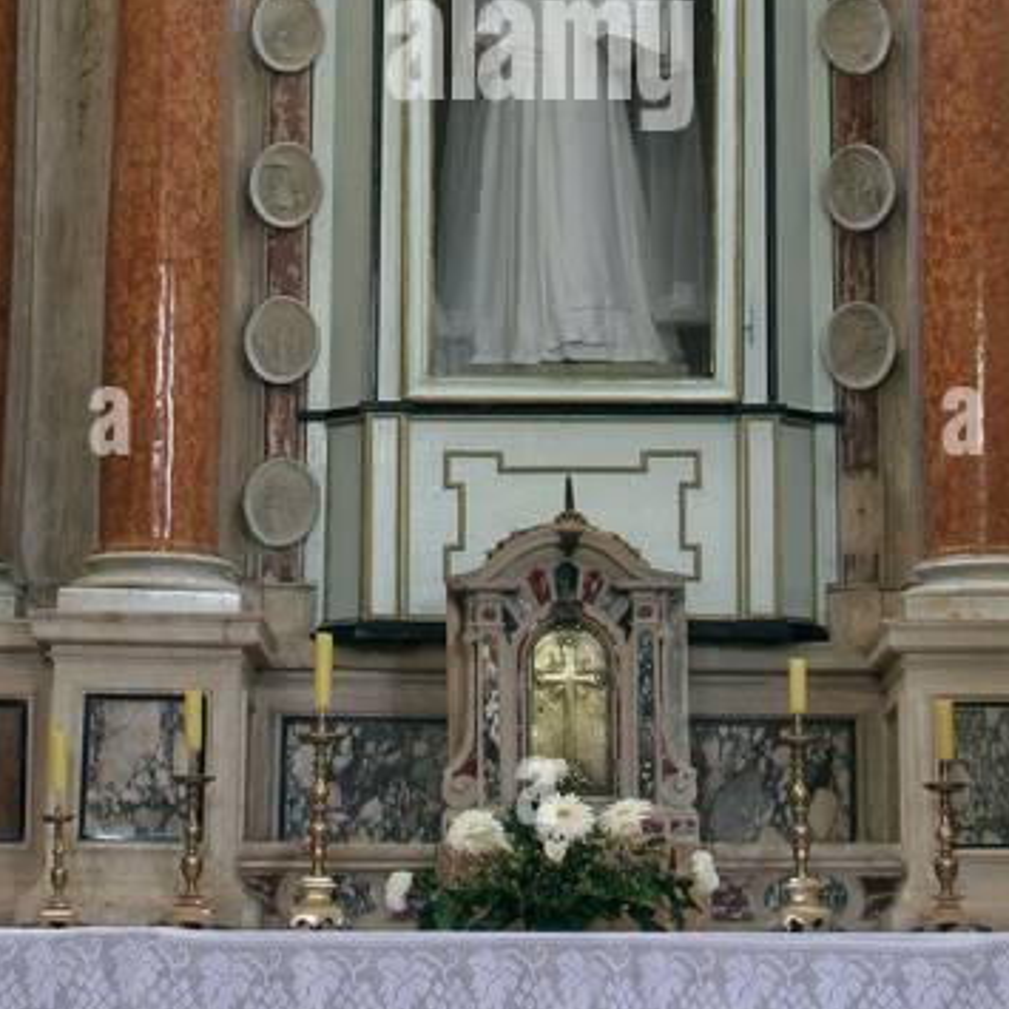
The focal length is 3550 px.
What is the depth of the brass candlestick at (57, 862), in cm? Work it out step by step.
Edge pixels: (57, 796), (57, 927)
Physical size ≈ 31.4 cm
Apparent size = 927 − 796 = 131 px
Distance from the camera = focal length × physical size / apparent size = 3550 × 31.4 / 131 = 850.9 cm
